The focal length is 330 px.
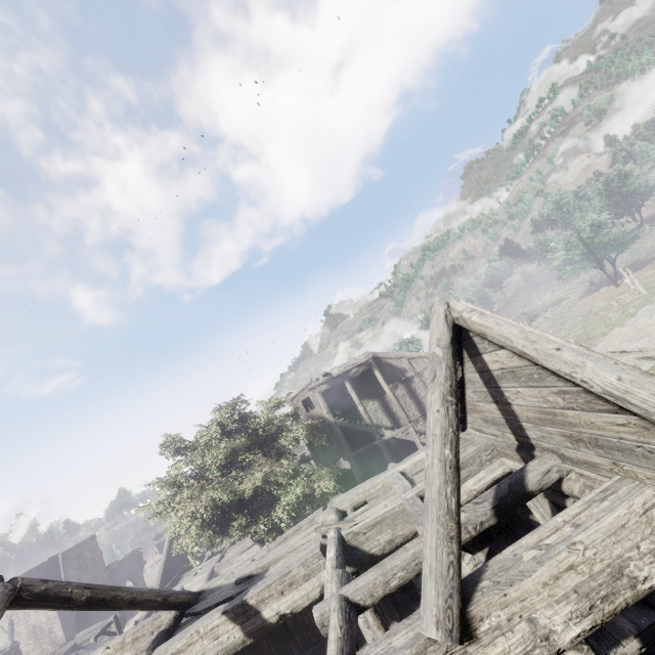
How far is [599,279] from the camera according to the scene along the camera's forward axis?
52375 millimetres

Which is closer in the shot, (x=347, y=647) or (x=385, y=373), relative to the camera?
(x=347, y=647)

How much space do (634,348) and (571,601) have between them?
21147 mm

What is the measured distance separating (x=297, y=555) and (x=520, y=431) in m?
6.08

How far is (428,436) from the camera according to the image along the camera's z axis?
4.78 metres

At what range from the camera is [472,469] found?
7.62 metres

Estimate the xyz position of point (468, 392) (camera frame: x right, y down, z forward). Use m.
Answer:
(3.37, 1.55, 7.83)

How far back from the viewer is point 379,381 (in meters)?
23.7

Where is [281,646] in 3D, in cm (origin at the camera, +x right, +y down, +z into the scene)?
(-130, 908, 933)

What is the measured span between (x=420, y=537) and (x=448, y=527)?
1770mm

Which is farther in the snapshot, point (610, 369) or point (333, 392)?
point (333, 392)

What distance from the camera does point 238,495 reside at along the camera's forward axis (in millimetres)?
15836

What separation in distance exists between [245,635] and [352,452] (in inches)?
642

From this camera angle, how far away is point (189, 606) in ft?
29.4

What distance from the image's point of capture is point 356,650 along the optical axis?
4.33m

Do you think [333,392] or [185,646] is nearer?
[185,646]

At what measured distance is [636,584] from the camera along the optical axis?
358 centimetres

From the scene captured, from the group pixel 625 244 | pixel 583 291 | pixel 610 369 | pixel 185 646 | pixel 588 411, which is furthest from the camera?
pixel 583 291

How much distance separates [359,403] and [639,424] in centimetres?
2030

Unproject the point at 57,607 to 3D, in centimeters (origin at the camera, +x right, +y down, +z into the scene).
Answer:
(-508, 528, 617)

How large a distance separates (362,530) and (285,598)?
2.20 meters

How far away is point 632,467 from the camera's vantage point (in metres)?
3.97

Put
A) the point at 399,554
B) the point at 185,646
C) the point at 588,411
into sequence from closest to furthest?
the point at 588,411 → the point at 399,554 → the point at 185,646
